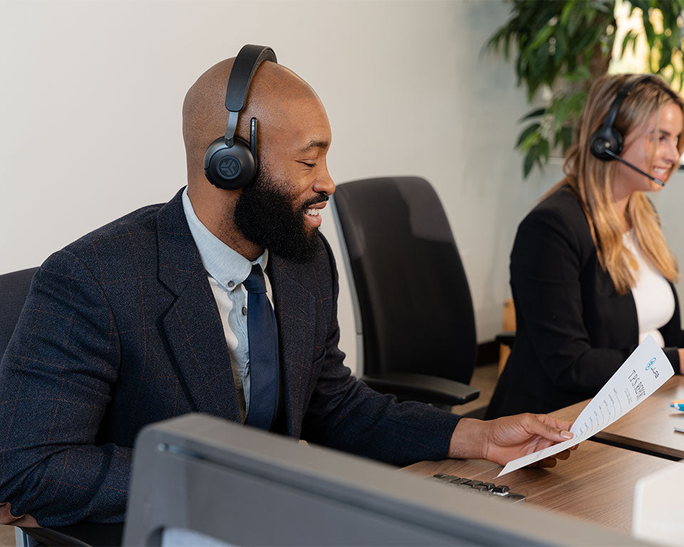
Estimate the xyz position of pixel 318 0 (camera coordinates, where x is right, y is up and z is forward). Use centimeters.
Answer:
(-8, 95, 281)

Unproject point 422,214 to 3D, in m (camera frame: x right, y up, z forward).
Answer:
(0.19, 0.14, 1.88)

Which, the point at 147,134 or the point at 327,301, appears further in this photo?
the point at 147,134

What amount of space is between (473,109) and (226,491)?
326cm

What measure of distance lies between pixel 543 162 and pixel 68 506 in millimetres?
3192

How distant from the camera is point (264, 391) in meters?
1.21

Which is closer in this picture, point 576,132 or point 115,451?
point 115,451

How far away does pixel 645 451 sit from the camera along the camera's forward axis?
118 cm

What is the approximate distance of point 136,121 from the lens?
2.42 meters

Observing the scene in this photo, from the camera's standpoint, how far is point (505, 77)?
143 inches

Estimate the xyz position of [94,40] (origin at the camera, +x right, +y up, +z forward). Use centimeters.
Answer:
(-70, 65, 228)

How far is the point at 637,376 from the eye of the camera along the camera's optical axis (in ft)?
3.42

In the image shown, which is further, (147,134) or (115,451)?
(147,134)

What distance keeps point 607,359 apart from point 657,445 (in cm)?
56

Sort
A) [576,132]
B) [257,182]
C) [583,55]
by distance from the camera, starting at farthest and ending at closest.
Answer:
[583,55] > [576,132] > [257,182]

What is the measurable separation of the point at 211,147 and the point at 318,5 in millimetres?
1858

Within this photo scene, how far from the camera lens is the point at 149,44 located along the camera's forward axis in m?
2.41

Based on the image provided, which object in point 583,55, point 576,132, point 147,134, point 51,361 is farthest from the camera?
point 583,55

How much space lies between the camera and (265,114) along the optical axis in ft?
3.77

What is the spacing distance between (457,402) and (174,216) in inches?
27.3

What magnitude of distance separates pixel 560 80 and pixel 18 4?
2.52 metres

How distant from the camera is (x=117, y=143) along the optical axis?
2.39 metres

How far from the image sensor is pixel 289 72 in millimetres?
1194
